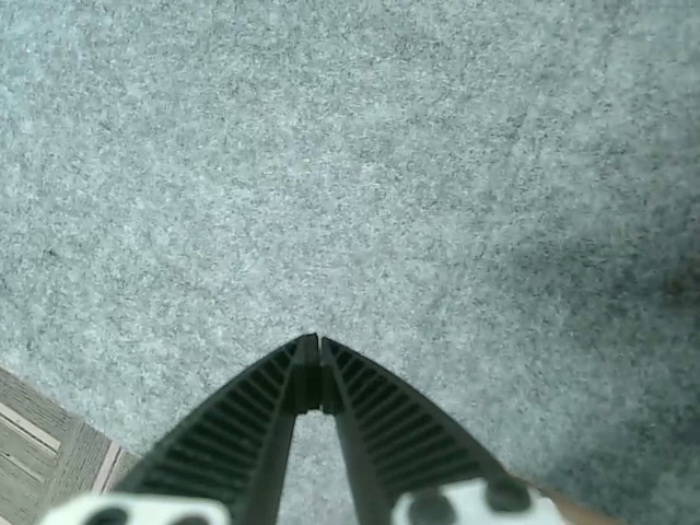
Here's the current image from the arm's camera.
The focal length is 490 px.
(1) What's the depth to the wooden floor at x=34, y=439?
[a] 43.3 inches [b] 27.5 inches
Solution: a
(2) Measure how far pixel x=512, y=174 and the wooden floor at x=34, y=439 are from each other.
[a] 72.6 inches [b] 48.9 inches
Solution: b
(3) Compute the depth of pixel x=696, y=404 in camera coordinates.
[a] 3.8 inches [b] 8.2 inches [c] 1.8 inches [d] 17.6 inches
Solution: b
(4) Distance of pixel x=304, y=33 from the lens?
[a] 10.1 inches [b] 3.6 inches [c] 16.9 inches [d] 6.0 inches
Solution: a
